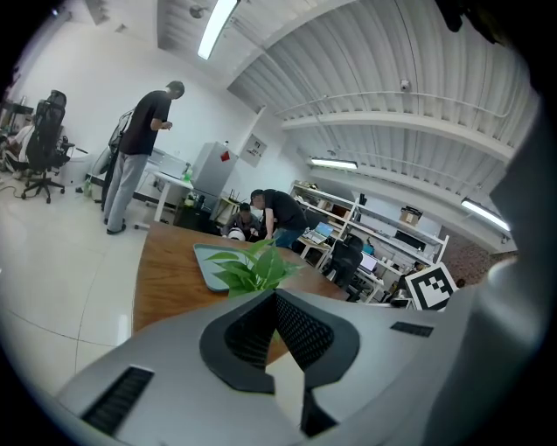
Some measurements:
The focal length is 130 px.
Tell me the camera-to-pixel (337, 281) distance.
Approximately 5.1 ft.
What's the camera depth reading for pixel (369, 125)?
Approximately 5.4 ft.
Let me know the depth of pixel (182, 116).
Approximately 5.3 ft.
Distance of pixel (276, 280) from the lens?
Approximately 0.8 ft.
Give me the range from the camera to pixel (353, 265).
Approximately 4.6 ft.
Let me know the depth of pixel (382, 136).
Approximately 5.6 ft.
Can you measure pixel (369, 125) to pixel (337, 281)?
Approximately 8.2 ft.
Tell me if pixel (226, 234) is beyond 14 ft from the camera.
No.
